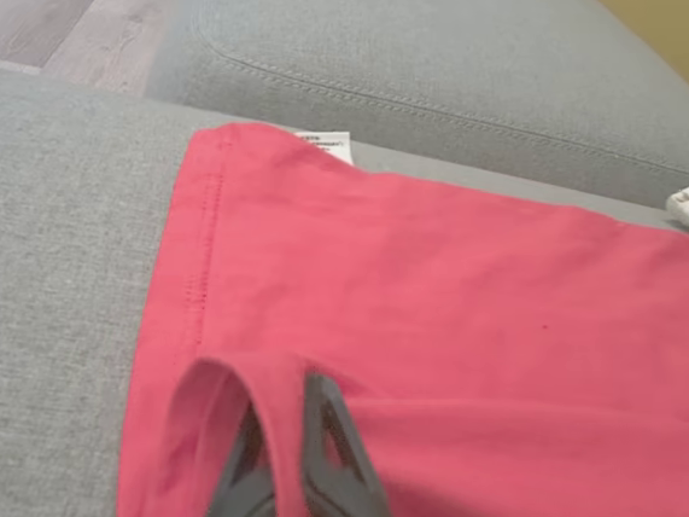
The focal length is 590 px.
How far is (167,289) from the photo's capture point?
6.76 inches

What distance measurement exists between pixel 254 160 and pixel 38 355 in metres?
0.119

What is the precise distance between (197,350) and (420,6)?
18.82 inches

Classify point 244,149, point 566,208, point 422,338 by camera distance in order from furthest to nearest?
1. point 566,208
2. point 244,149
3. point 422,338

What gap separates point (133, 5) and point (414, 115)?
114.7cm

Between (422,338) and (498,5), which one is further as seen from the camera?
(498,5)

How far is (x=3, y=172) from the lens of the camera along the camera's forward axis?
0.205 m

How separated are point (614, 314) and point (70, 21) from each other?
1.297 meters

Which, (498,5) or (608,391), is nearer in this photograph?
(608,391)

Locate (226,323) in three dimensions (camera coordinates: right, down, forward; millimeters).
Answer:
(-34, 18, 167)

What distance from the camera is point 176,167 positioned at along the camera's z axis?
0.238m

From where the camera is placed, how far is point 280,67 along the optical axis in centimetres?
45.2

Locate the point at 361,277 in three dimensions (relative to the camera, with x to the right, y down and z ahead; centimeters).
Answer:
(0.5, 0.7, 20.1)

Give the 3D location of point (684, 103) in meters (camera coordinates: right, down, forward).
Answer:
(0.320, -0.144, 0.603)

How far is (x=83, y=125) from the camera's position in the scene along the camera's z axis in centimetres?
25.5

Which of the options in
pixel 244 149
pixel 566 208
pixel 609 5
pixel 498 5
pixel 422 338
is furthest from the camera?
pixel 609 5

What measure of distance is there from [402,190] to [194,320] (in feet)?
0.392

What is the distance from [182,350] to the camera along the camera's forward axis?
0.499 feet

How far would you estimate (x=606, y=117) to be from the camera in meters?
0.521

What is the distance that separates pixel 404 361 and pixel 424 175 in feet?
0.476

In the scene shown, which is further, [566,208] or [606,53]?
[606,53]

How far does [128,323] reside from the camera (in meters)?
0.160

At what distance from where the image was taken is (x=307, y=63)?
457 mm
